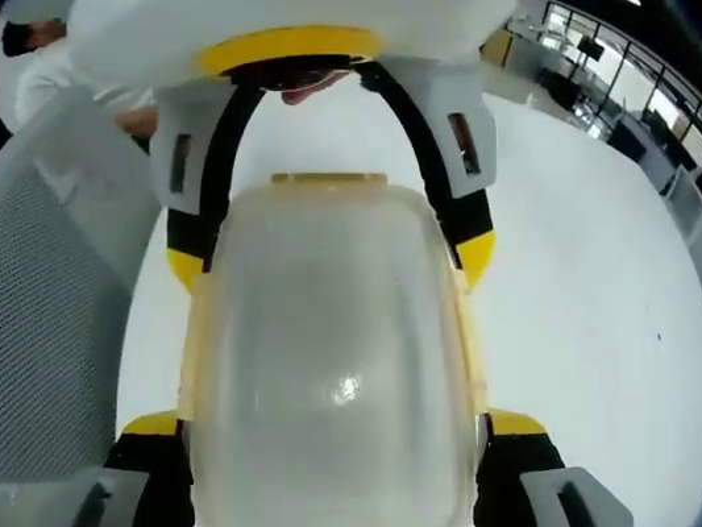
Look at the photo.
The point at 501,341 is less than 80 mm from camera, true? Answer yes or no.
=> No.
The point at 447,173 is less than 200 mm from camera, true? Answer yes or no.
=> Yes.
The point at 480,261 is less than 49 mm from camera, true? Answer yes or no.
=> No.
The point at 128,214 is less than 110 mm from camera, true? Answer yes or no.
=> No.
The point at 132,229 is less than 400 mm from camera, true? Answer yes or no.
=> Yes.
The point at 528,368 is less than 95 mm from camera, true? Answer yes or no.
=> No.
